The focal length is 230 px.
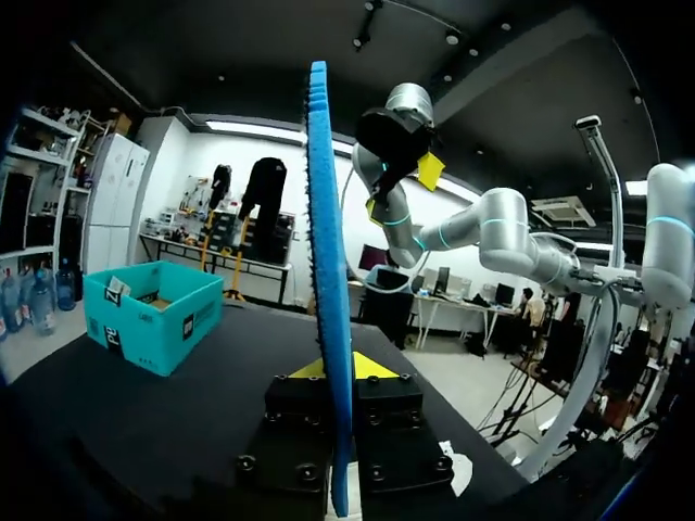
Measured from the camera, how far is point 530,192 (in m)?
3.127

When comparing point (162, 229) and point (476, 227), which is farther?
point (162, 229)

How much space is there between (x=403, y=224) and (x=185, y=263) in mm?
3561

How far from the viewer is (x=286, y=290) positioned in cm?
330.6

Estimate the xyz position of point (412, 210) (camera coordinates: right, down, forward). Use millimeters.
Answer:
(1049, -883, 3439)

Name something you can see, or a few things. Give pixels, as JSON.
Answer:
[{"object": "insole", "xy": [327, 327]}]

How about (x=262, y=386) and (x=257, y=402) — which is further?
(x=262, y=386)

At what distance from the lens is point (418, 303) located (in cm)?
311.7

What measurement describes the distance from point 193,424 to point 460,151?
4035mm

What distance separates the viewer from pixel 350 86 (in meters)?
2.410

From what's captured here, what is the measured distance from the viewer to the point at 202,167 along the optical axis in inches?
112.44

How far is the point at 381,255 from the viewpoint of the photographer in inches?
128.81

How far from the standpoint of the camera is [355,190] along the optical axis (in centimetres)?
326.4

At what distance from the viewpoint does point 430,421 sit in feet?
1.348

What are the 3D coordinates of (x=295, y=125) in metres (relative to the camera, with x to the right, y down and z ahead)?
(-0.665, -1.887, 2.611)

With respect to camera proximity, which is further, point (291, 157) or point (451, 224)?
point (291, 157)

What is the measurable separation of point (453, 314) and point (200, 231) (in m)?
4.279

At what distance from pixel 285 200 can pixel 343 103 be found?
5.556ft
